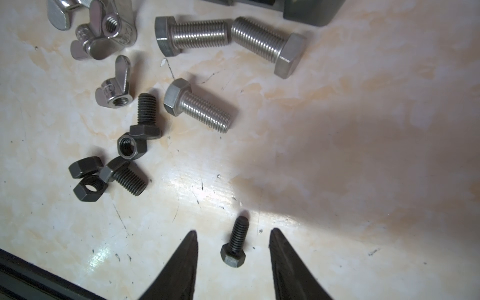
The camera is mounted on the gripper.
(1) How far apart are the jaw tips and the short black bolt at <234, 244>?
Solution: approx. 0.045 meters
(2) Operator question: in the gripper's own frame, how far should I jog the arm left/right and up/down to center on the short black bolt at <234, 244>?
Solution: 0.001 meters left / 0.037 meters down
